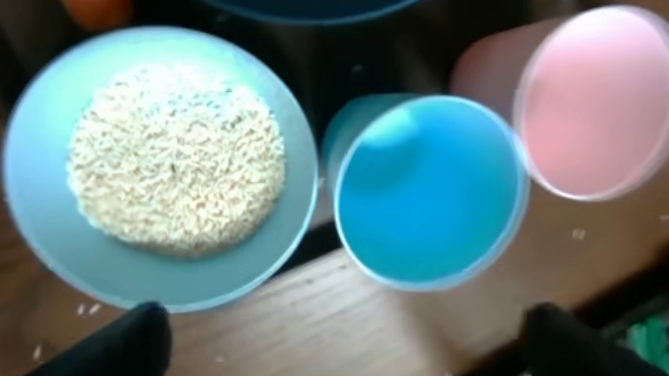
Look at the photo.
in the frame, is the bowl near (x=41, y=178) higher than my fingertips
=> yes
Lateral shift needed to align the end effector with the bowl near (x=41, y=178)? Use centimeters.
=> 12.3 centimeters to the left
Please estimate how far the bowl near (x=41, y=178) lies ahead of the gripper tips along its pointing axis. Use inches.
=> ~3.6 inches
